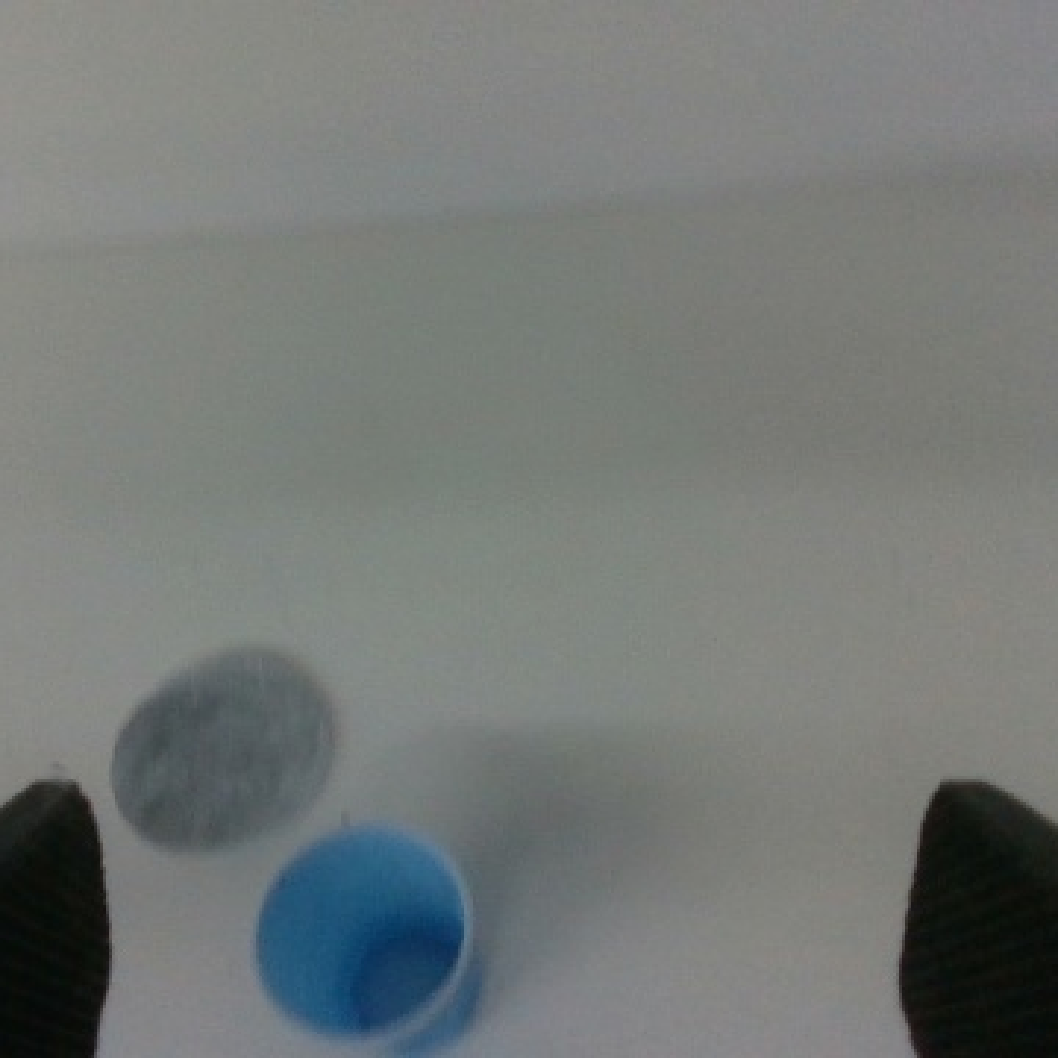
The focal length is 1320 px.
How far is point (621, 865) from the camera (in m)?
0.479
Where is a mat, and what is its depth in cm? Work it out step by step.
Pixel: (224, 747)
Opposite edges: (117, 799), (332, 704)
Size in pixels = √((332 - 117)² + (799 - 704)²) = 235 px
Actual size ≈ 9.4 cm
Depth = focal length · actual size / size in pixels = 1320 · 9.4 / 235 = 52.8 cm
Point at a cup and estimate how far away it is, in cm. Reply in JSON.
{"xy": [365, 941], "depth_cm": 46.5}
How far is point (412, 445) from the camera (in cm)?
61.7
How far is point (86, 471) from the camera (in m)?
0.653
